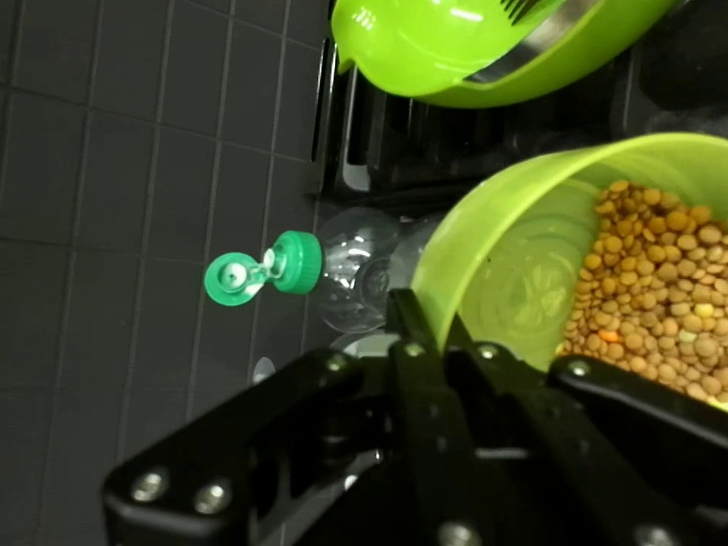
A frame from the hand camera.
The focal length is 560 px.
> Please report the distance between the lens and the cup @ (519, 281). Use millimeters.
205
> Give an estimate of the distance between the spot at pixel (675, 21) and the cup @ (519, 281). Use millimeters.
172
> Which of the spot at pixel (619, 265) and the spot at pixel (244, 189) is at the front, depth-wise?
spot at pixel (619, 265)
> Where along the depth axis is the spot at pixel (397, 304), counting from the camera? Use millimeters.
159
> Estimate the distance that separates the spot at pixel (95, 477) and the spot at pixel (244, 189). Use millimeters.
251
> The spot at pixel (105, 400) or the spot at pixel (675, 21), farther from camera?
spot at pixel (105, 400)
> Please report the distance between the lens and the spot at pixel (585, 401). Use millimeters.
118
